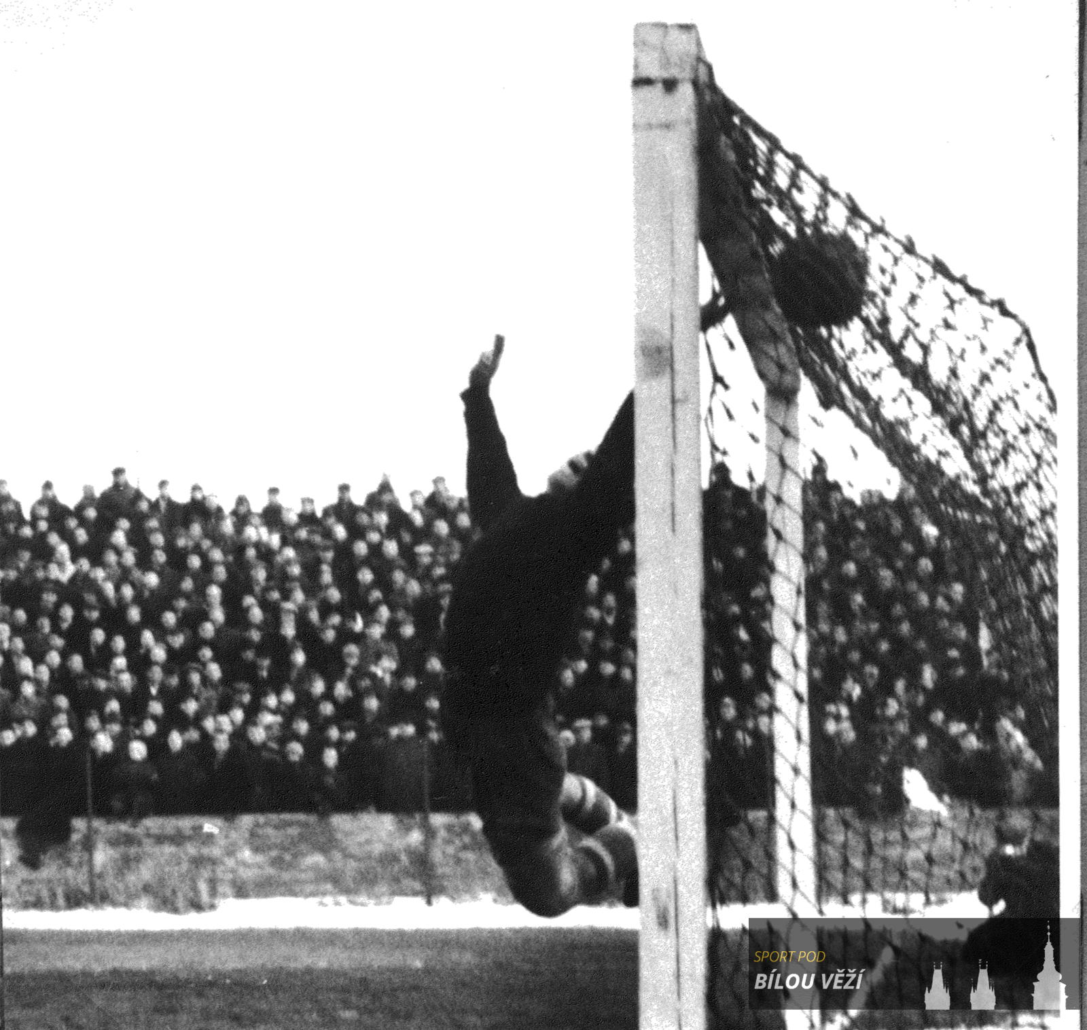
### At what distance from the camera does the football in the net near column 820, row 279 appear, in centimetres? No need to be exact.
Roughly 415cm

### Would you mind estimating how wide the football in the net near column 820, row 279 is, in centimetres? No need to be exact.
Roughly 23cm

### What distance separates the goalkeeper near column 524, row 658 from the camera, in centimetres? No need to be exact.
Roughly 469cm

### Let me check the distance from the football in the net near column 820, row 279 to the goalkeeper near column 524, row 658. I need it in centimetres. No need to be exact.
Roughly 125cm

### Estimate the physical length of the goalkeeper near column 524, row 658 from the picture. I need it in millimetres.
Roughly 1496mm

